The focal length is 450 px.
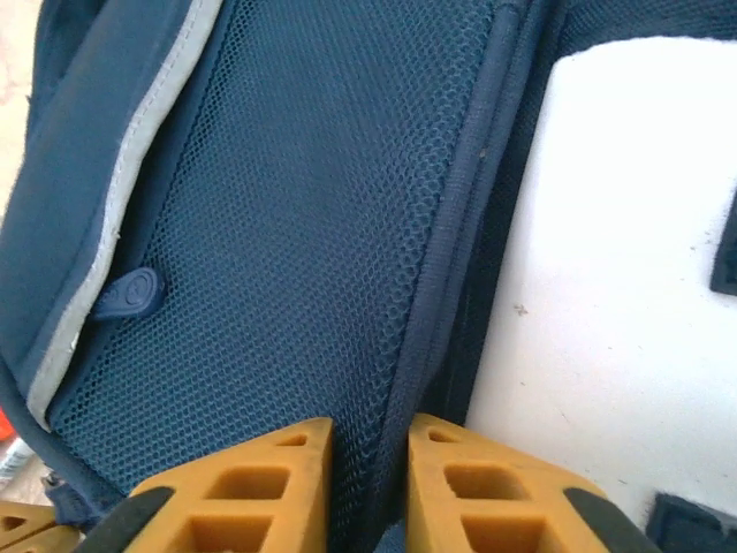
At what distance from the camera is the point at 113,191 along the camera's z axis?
12.7 centimetres

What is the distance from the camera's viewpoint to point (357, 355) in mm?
89

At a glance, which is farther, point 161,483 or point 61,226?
point 61,226

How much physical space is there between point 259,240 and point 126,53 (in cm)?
7.9

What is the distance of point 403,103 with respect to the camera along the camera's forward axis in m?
0.097

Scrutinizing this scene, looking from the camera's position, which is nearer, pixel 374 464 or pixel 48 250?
pixel 374 464

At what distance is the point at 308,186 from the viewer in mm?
108

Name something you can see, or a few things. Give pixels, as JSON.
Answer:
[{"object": "white label", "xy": [621, 232]}]

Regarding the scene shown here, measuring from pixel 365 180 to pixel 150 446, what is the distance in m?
0.081

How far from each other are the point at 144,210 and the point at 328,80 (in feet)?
0.210

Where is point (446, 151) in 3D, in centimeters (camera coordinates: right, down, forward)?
(1.6, -2.4, 8.8)

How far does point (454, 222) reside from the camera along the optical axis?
0.085 m

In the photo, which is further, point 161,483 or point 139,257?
point 139,257

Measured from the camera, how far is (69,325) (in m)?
0.123

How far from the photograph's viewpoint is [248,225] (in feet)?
0.370

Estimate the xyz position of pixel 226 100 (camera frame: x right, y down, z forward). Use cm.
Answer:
(-3.9, -4.8, 12.6)

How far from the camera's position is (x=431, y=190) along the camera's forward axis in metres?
0.088

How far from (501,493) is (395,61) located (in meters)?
0.088
